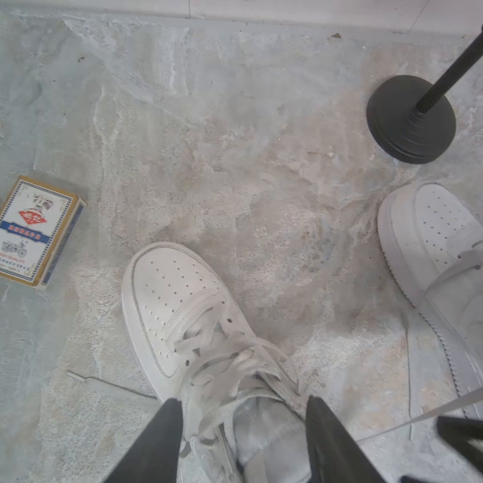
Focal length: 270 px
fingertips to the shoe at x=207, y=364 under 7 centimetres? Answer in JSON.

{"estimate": false}

